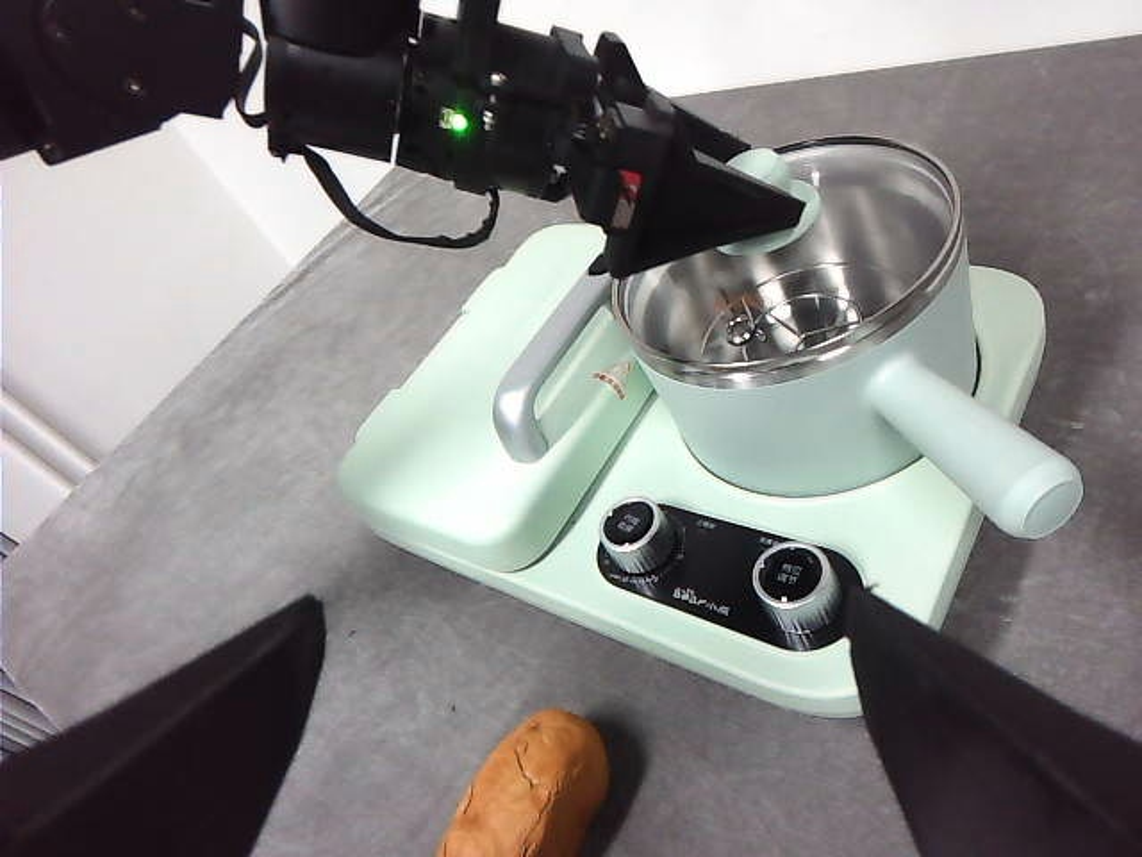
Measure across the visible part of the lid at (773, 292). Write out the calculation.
Actual span: about 15.2 cm
Endpoints: (673, 376), (935, 160)
Apparent span = sqrt((935 - 673)^2 + (376 - 160)^2) = 340 px
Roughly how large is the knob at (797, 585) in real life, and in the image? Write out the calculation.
Actual span: about 3.9 cm
Endpoints: (775, 545), (821, 628)
Apparent span = sqrt((821 - 775)^2 + (628 - 545)^2) = 95 px
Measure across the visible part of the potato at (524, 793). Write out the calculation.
Actual span: about 5.4 cm
Endpoints: (479, 772), (587, 823)
Apparent span = sqrt((587 - 479)^2 + (823 - 772)^2) = 119 px
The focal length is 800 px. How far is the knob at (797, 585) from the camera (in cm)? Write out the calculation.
Distance from the camera = focal length * actual span / apparent span = 800 * 3.9 / 95 = 32.8 cm
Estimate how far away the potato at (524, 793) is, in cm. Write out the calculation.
Distance from the camera = focal length * actual span / apparent span = 800 * 5.4 / 119 = 36.3 cm
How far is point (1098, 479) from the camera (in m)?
0.39
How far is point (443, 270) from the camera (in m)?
0.82
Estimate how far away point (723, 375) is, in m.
0.34
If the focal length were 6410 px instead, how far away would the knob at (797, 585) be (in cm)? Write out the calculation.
Distance from the camera = focal length * actual span / apparent span = 6410 * 3.9 / 95 = 263.1 cm
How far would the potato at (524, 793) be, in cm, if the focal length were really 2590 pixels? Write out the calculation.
Distance from the camera = focal length * actual span / apparent span = 2590 * 5.4 / 119 = 117.5 cm
